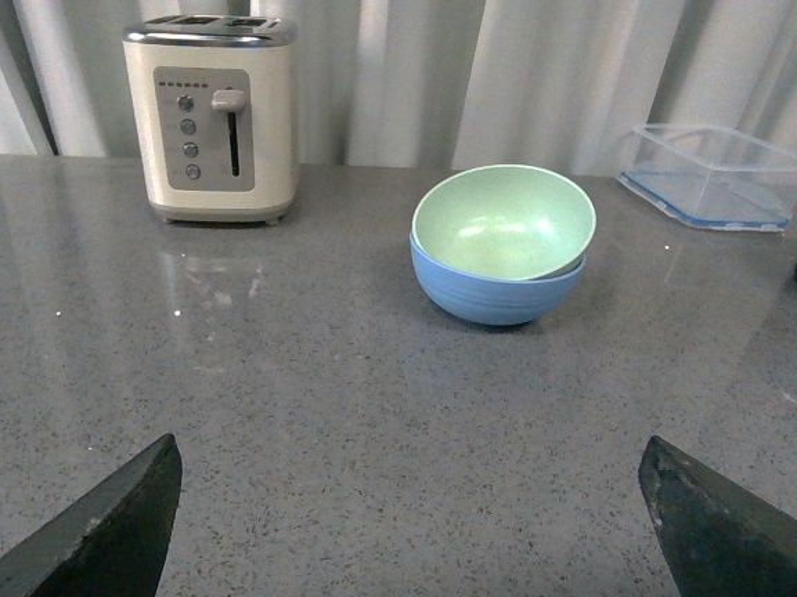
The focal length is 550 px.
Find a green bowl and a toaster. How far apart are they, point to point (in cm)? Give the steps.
Green bowl: at (497, 221), depth: about 45.9 cm
Toaster: at (211, 76), depth: about 47.9 cm
Difference in the image plane: about 27.7 cm
Depth difference = 47.9 - 45.9 = 2.0 cm
Straight-line distance = sqrt(difference in the image plane^2 + depth difference^2) = sqrt(27.7^2 + 2.0^2) = 27.8 cm
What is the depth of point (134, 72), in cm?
48.1
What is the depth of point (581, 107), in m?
0.765
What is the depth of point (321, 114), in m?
0.762
